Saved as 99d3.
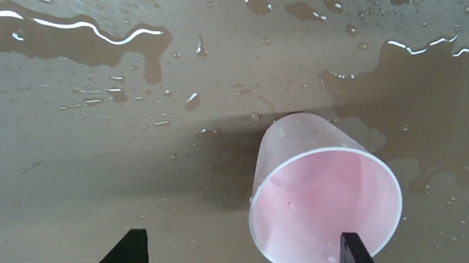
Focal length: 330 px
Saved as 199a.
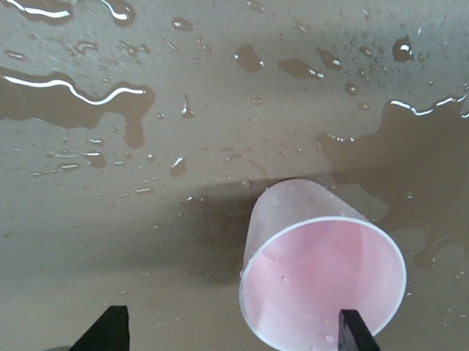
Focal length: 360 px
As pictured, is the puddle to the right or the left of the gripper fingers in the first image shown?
left
